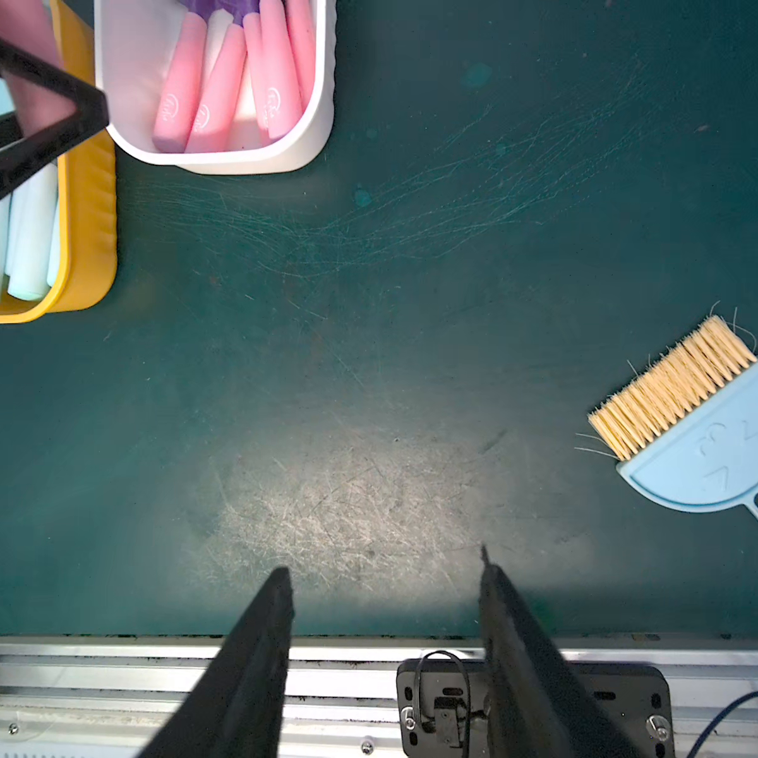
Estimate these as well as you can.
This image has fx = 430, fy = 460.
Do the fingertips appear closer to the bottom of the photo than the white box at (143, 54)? Yes.
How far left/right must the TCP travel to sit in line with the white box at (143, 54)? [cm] For the white box at (143, 54): 18.4cm to the left.
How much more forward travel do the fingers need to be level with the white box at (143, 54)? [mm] About 326mm, forward only.
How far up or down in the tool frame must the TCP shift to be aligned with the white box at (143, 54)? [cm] For the arm to point straight at the white box at (143, 54), its up/down shift in the end effector's frame is 13.7cm up.
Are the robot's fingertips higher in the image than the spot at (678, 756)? Yes.
